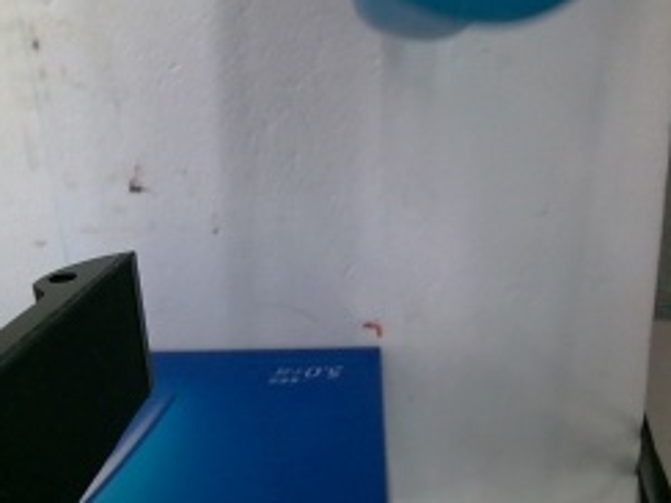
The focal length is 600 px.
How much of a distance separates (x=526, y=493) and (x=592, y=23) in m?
0.247

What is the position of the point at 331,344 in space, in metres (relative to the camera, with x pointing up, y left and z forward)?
(-0.048, 0.002, 0.307)

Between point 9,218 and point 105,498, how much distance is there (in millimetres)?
161

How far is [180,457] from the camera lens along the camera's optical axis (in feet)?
0.723

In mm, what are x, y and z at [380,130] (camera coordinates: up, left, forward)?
(56, -22, 278)

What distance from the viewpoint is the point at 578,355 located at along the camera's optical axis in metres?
0.302

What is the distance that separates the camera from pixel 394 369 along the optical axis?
308mm

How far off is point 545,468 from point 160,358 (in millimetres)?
214

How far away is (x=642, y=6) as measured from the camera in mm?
259

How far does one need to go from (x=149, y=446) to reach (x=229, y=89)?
15.8 cm

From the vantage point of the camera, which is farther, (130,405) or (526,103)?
(526,103)

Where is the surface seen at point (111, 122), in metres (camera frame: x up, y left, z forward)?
(0.060, 0.104, 0.285)

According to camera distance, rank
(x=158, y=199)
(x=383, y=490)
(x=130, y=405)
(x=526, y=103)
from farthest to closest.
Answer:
(x=158, y=199) → (x=526, y=103) → (x=383, y=490) → (x=130, y=405)

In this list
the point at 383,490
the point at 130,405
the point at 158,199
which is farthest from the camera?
the point at 158,199

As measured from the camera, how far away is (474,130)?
0.906ft

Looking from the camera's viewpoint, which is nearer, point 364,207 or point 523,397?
point 364,207

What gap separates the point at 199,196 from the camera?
11.45 inches

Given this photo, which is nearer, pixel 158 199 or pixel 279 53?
pixel 279 53

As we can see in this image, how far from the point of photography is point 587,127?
273 mm

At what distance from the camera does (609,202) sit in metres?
0.281

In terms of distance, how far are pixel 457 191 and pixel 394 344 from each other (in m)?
0.085

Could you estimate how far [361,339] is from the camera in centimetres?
30.5

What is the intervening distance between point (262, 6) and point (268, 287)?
131mm
